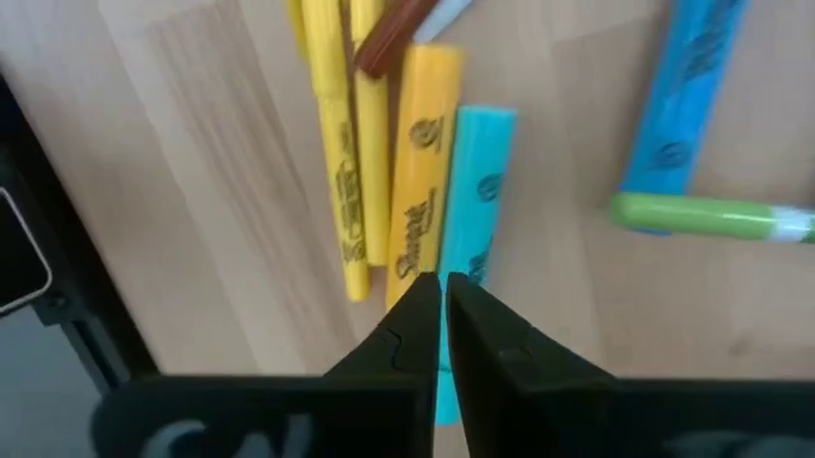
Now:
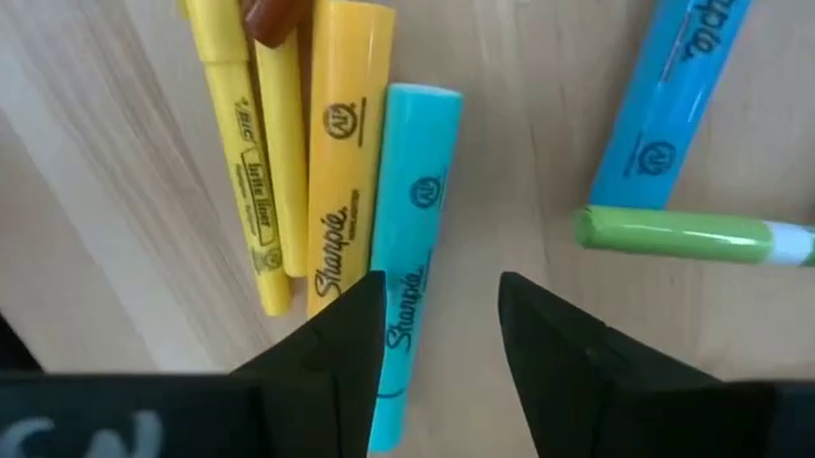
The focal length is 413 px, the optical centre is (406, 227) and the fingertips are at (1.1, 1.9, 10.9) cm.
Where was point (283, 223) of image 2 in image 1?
[369, 220]
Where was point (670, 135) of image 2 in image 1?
[683, 137]
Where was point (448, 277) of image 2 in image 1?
[504, 264]
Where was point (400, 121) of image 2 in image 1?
[468, 134]
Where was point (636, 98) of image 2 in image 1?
[653, 110]
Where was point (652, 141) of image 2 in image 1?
[669, 142]
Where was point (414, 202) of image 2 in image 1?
[479, 197]
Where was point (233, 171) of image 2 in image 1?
[333, 178]
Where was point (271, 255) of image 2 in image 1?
[358, 247]
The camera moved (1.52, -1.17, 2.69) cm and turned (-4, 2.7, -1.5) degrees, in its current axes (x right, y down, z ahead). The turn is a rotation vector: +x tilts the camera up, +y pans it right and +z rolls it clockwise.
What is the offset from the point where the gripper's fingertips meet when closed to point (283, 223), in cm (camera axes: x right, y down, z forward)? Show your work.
Same point in image 1: (369, 220)
Lens distortion: small
Without the rotation = (369, 220) rotated by (4, -2.7, 1.5) degrees = (350, 190)
Parallax in x = 350 - 283 = 67 px
Pixels from centre = 350 - 406 = -56 px
Depth = (focal length × move right - pixels from centre × move ahead) / parallax = (413 × 1.52 - (-56) × 2.69) / 67 = (627.76 - (-150.64)) / 67 = 778.4 / 67 = 11.6 cm
Right of the camera = (x - centre x) × depth / focal length = (283 - 406) × 11.6 / 413 = -3.5 cm
Down from the camera = (y - centre y) × depth / focal length = (223 - 227) × 11.6 / 413 = -0.1 cm
Offset = (right, down, depth) - fingertips = (-3.5, -0.1, 11.6) - (1.1, 1.9, 10.9) = (-4.6, -2.0, 0.7) cm
Is that point where the fingertips would close? maybe
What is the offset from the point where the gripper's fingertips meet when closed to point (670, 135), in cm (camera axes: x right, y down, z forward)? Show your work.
Same point in image 1: (683, 137)
Lens distortion: small
Without the rotation = (683, 137) rotated by (4, -2.7, 1.5) degrees = (663, 116)
Parallax in y = 116 - 135 = -19 px
Pixels from centre = 116 - 227 = -111 px
Depth = (focal length × move down - pixels from centre × move ahead) / parallax = (413 × (-1.17) - (-111) × 2.69) / (-19) = (-483.21 - (-298.59)) / (-19) = -184.62 / (-19) = 9.7 cm
Right of the camera = (x - centre x) × depth / focal length = (670 - 406) × 9.7 / 413 = 6.2 cm
Down from the camera = (y - centre y) × depth / focal length = (135 - 227) × 9.7 / 413 = -2.2 cm
Offset = (right, down, depth) - fingertips = (6.2, -2.2, 9.7) - (1.1, 1.9, 10.9) = (5.1, -4.1, -1.2) cm
Is that point where the fingertips would close? no
